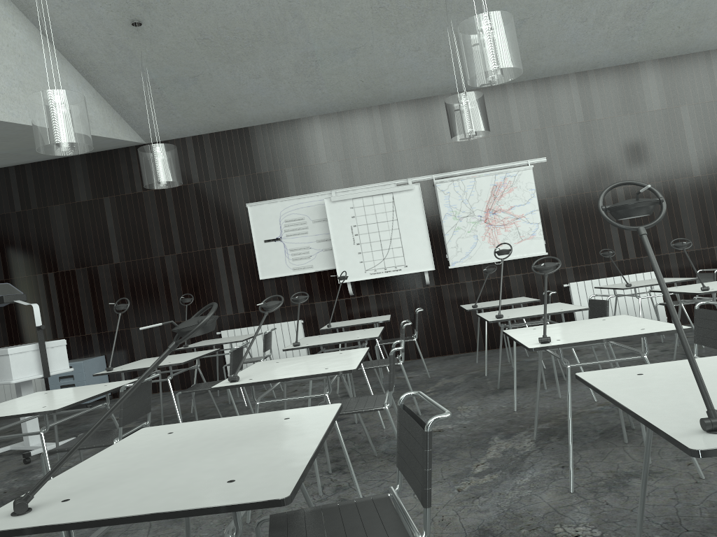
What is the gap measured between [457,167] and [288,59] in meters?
2.45

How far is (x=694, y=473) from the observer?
277cm

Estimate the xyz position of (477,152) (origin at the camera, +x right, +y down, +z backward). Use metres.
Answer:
(1.48, -1.46, -7.77)

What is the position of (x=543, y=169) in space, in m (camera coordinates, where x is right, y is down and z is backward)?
(2.28, -1.23, -7.68)

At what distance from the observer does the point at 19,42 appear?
5.67 meters

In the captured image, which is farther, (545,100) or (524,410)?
(545,100)

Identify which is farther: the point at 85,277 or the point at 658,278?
the point at 85,277

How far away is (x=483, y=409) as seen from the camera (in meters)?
4.57

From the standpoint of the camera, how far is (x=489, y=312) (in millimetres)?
5141

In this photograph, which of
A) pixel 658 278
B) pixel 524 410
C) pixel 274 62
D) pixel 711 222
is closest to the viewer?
pixel 658 278

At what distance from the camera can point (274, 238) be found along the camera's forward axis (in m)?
7.91

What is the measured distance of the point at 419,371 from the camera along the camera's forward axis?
6780 millimetres

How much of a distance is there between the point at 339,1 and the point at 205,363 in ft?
15.3

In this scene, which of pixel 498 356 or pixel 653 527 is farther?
pixel 498 356

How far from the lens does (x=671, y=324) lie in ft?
9.34

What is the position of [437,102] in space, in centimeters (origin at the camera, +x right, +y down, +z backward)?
(100, -210, -785)

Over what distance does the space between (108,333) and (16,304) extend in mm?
1321

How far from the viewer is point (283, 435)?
1.72 m

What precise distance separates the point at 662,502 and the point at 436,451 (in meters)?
1.40

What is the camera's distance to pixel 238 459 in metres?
1.54

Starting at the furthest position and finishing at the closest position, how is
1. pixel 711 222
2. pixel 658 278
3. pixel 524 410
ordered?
1. pixel 711 222
2. pixel 524 410
3. pixel 658 278

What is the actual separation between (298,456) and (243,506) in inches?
11.6

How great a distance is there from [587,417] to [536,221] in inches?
157
